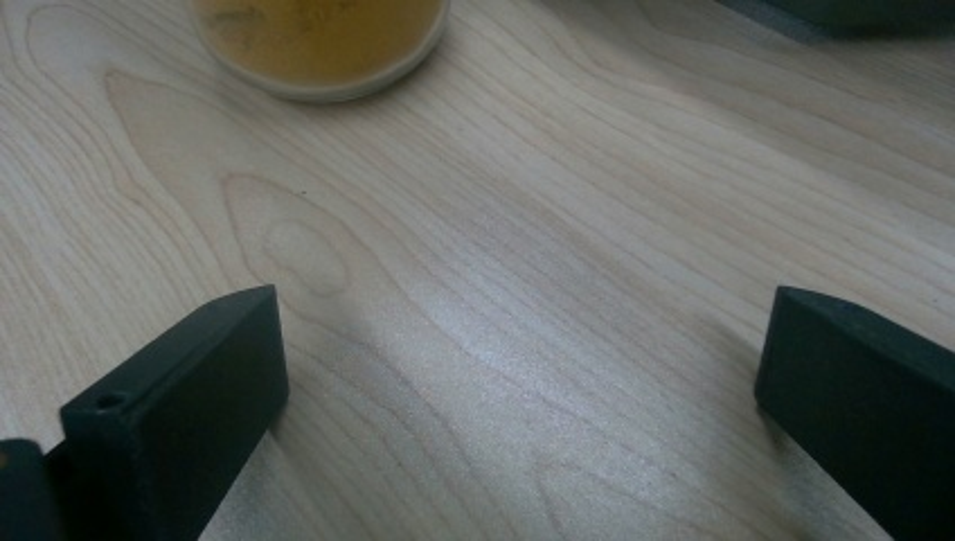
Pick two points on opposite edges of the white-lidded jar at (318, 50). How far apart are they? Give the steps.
Actual span ~ 4.7 cm
Endpoints: (212, 50), (429, 50)
Span in pixels = 429 - 212 = 217 px
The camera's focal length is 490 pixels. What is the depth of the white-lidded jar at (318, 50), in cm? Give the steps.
Distance from the camera = focal length * actual span / span in pixels = 490 * 4.7 / 217 = 10.6 cm
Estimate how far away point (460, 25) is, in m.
0.132
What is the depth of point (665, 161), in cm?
10.9
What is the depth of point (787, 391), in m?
0.072
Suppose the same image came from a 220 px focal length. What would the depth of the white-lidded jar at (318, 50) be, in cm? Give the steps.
Distance from the camera = focal length * actual span / span in pixels = 220 * 4.7 / 217 = 4.8 cm
